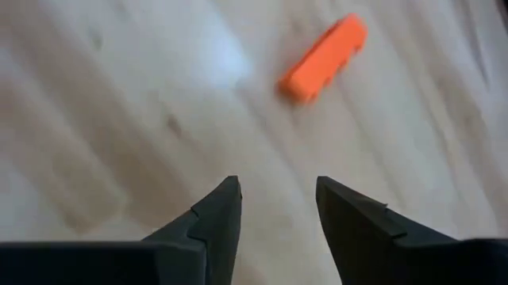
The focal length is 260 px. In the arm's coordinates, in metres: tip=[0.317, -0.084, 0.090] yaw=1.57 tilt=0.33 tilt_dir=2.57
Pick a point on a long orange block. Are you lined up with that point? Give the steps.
Long orange block: pixel (321, 59)
Going straight down, the gripper lands at: (249, 157)
Gap right in the picture ≈ 0.044 m
Gap up in the picture ≈ 0.070 m
Picture right, in the arm's axes = (cos(yaw), sin(yaw)) = (cos(1.57), sin(1.57)) = (0.001, 1.000)
Picture up, in the arm's axes = (-sin(yaw), cos(yaw)) = (-1.000, 0.001)
Move = gap right × picture right + gap up × picture up = 0.044 × (0.001, 1.000) + 0.070 × (-1.000, 0.001) = (-0.070, 0.044) m
New position = tip + move = (0.317, -0.084) + (-0.070, 0.044) = (0.247, -0.040) m
Distance to move = √((-0.070)² + 0.044²) = 0.083 m
Lined up (within 0.02 m)? 0.083 ≥ 0.02, so no
